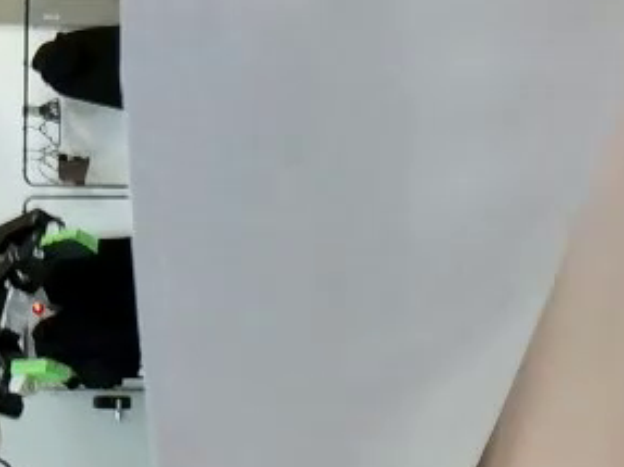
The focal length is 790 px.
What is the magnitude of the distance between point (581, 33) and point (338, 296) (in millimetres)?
74

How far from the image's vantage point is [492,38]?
0.141 metres

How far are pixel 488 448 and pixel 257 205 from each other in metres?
0.396

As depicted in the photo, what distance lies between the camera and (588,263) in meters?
0.385

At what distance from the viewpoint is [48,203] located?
4.130 metres

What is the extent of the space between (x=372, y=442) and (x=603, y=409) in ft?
0.803

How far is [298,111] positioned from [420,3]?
0.030 m

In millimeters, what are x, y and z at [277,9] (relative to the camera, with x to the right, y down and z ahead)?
(-5, -35, 118)

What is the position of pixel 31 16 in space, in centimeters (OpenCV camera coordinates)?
(-146.3, -119.3, 391.7)

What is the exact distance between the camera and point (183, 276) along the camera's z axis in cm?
12.2

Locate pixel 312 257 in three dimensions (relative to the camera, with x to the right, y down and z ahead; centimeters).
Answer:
(0.0, 0.4, 13.5)

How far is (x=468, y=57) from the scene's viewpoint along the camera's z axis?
14.0cm

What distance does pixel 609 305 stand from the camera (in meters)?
0.365

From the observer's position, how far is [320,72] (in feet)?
0.412

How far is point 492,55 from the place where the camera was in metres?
0.143

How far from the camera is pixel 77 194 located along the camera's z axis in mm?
4157

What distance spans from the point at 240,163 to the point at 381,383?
0.059m
